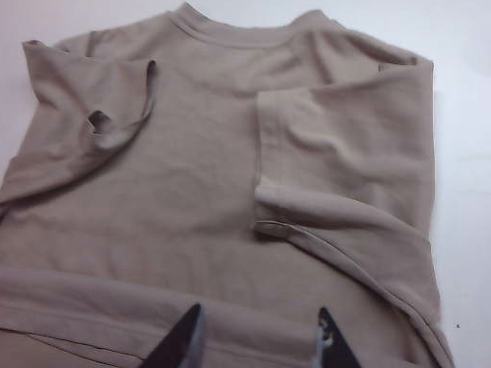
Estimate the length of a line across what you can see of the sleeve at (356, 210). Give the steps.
Real size ≈ 14.7 cm
Edge pixels: (255, 217), (431, 206)
Size in the image = √((431 − 255)² + (217 − 206)²) = 176 px
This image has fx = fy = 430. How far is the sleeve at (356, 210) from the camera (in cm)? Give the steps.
Depth = focal length × real size ÷ size in the image = 430 × 14.7 ÷ 176 = 35.9 cm
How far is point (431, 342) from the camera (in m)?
0.32
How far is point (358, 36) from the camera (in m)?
0.42
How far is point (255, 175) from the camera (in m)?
0.42
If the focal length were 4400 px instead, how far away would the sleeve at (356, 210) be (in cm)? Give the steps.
Depth = focal length × real size ÷ size in the image = 4400 × 14.7 ÷ 176 = 367.5 cm
